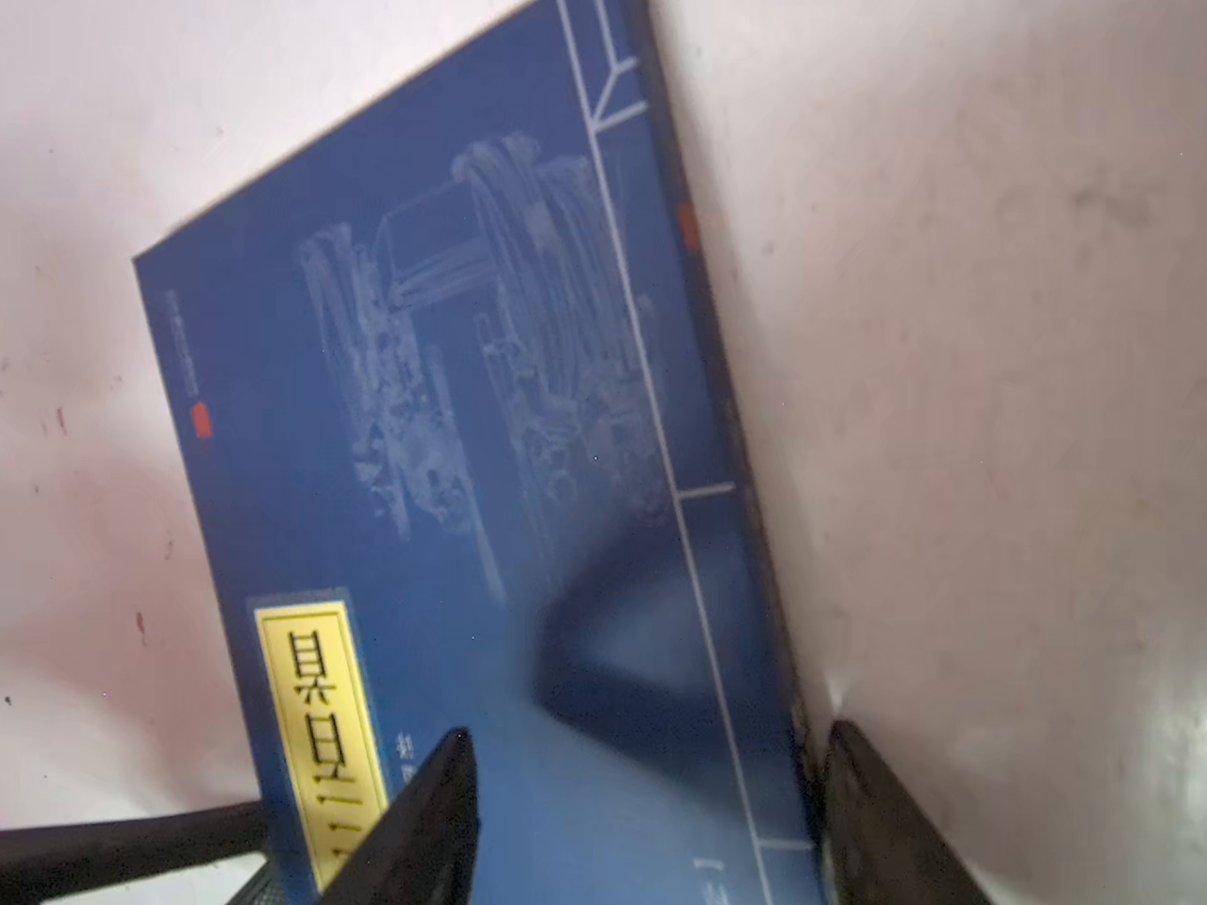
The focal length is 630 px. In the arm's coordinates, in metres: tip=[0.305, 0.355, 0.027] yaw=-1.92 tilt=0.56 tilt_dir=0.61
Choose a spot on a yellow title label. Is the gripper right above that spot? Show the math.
Yellow title label: at (309, 650)
Going straight down, the gripper lands at: (684, 730)
Error right in the image ~ -0.089 m
Error up in the image ~ -0.009 m (measured parallel to the ground, though from here the point appears above the landing spot)
Image right, in the arm's axes = (cos(yaw), sin(yaw)) = (cos(-1.92), sin(-1.92)) = (-0.342, -0.940)
Image up, in the arm's axes = (-sin(yaw), cos(yaw)) = (0.940, -0.342)
Move = error right * image right + error up * image up = -0.089 * (-0.342, -0.940) + (-0.009) * (0.940, -0.342) = (0.022, 0.087) m
Target = tip + move = (0.305, 0.355) + (0.022, 0.087) = (0.327, 0.442) m
Length of the move = sqrt(0.022**2 + 0.087**2) = 0.090 m
Lined up (within 0.02 m)? 0.090 >= 0.02, so no
